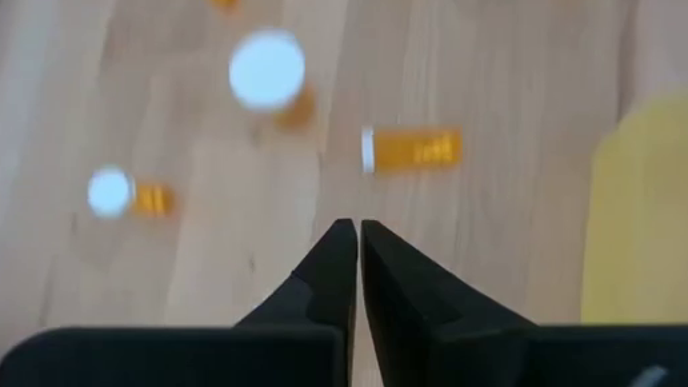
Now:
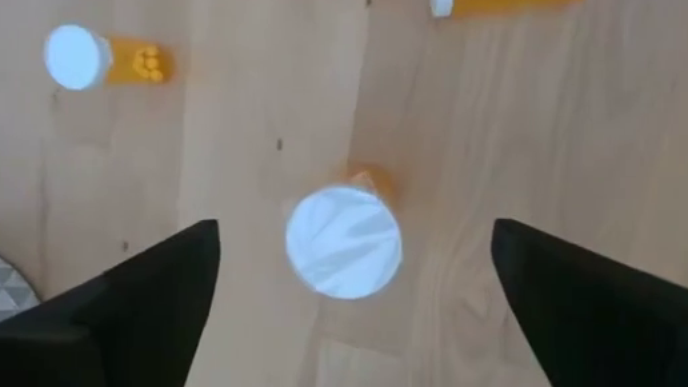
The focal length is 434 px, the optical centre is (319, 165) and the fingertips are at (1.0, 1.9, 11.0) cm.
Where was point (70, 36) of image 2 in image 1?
[109, 175]
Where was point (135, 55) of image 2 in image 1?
[146, 194]
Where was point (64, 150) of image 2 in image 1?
[74, 265]
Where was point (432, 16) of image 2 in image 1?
[364, 172]
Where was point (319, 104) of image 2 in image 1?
[282, 233]
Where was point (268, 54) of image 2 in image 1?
[246, 197]
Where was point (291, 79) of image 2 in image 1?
[262, 215]
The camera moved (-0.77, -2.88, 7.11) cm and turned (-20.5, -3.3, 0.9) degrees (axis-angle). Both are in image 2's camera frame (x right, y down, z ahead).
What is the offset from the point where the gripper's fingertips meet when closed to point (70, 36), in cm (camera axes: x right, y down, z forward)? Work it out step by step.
Same point in image 1: (109, 175)
Lens distortion: small
Corrected for the turn = (109, 175) rotated by (20.5, 3.3, -0.9) degrees = (127, 19)
Shift in x = 127 - 70 = 57 px
Pixels from centre = 127 - 319 = -192 px
Depth = (focal length · move right - pixels from centre · move ahead) / shift = (434 · (-0.77) - (-192) · 7.11) / 57 = (-334.18 - (-1365.12)) / 57 = 1030.94 / 57 = 18.1 cm
Right of the camera ≈ -10.5 cm
Down from the camera ≈ -5.5 cm
From the fingertips = (right, down, depth) - fingertips = (-10.5, -5.5, 18.1) - (1.0, 1.9, 11.0) = (-11.5, -7.4, 7.1) cm
Would the fingertips close on that exact spot? no
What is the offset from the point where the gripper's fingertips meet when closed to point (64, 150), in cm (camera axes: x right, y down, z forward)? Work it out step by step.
Same point in image 1: (74, 265)
Lens distortion: small
Corrected for the turn = (74, 265) rotated by (20.5, 3.3, -0.9) degrees = (110, 111)
Shift in x = 110 - 64 = 46 px
Pixels from centre = 110 - 319 = -209 px
Depth = (focal length · move right - pixels from centre · move ahead) / shift = (434 · (-0.77) - (-209) · 7.11) / 46 = (-334.18 - (-1485.99)) / 46 = 1151.81 / 46 = 25.0 cm
Right of the camera ≈ -14.9 cm
Down from the camera ≈ -0.9 cm
From the fingertips = (right, down, depth) - fingertips = (-14.9, -0.9, 25.0) - (1.0, 1.9, 11.0) = (-15.9, -2.8, 14.0) cm
Would the fingertips close on that exact spot? no
